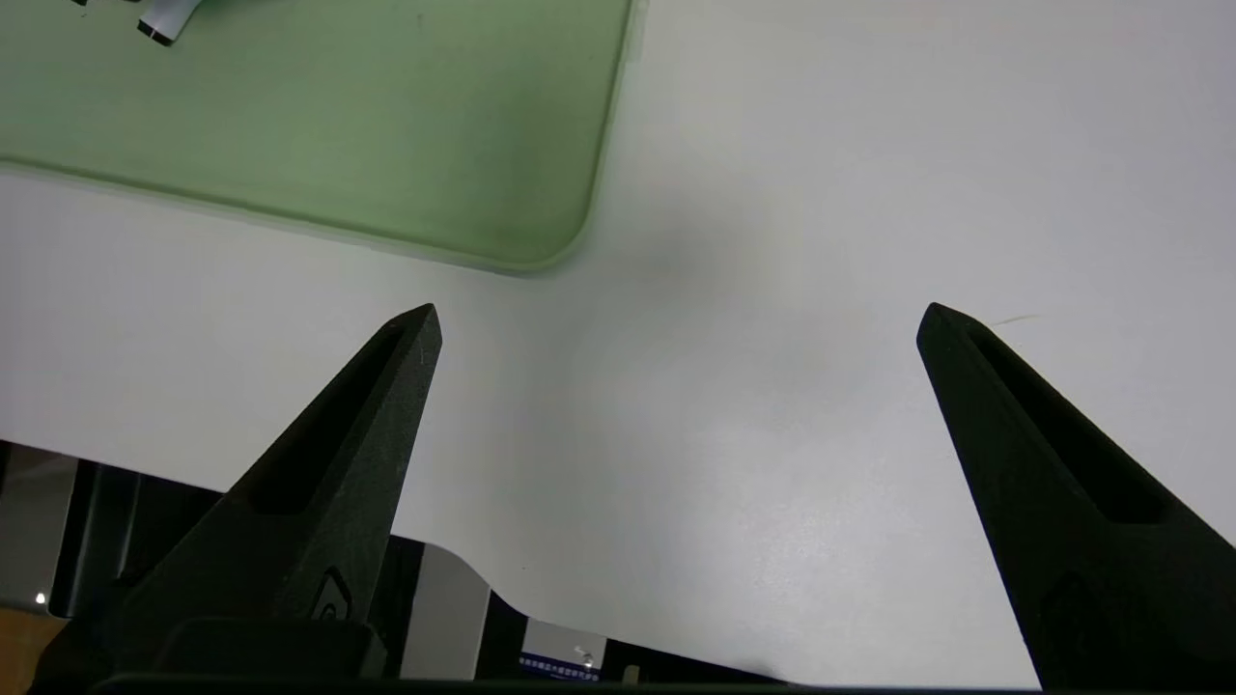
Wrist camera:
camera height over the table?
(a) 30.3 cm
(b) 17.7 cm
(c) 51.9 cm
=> a
